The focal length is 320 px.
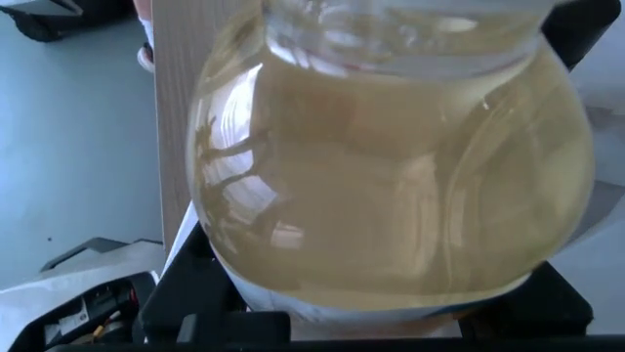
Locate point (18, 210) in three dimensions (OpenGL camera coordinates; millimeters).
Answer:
(-984, -133, -1060)

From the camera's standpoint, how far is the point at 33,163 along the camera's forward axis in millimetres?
1148

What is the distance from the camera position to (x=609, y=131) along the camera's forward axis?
0.209 metres

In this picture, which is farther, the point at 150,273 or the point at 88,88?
the point at 88,88

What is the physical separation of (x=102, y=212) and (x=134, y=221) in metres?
0.125

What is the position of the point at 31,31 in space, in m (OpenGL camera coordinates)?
(-1.214, 0.606, -1.379)

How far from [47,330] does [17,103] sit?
110.3 cm

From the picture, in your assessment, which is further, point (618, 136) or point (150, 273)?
point (150, 273)

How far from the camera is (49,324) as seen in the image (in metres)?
0.661

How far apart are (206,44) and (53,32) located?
1.568 meters

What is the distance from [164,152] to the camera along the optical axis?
0.257 metres

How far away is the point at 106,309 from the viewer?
662 millimetres

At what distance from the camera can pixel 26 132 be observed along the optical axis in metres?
1.220

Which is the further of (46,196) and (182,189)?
(46,196)

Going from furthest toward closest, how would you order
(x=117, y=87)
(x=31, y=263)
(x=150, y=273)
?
1. (x=117, y=87)
2. (x=31, y=263)
3. (x=150, y=273)

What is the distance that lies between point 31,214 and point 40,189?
0.310ft

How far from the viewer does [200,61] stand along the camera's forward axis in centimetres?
30.4

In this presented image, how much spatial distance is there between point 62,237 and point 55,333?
1.516 feet

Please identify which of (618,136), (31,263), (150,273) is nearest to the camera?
(618,136)

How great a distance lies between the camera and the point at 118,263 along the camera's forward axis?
0.670 meters

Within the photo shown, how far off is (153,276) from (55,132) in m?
0.931

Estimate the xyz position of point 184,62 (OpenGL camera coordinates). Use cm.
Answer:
(-12.2, 10.5, -30.6)

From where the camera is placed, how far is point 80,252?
28.70 inches
